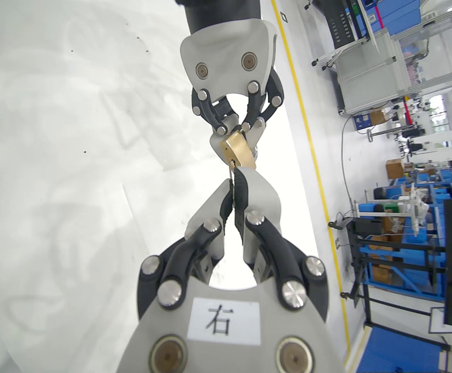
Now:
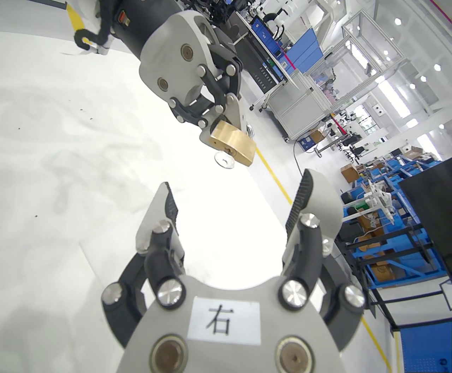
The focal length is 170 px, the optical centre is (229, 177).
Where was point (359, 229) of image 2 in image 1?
[378, 229]
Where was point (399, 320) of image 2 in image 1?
[376, 319]
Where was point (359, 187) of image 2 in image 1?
[398, 187]
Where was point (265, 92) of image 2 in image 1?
[336, 47]
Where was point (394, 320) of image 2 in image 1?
[371, 317]
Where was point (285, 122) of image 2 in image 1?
[347, 90]
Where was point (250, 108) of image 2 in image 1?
[313, 63]
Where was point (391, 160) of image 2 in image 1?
[445, 170]
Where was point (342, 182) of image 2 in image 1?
[381, 175]
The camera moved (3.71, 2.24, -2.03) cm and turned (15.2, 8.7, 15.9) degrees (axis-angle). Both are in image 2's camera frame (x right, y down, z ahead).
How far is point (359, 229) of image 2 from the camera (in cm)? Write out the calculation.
In image 1: (378, 229)
Lens distortion: too large to triangulate
Estimated depth ≈ 211.8 cm
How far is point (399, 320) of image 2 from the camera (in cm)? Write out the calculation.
In image 1: (376, 319)
Lens distortion: too large to triangulate
Estimated depth ≈ 244.4 cm
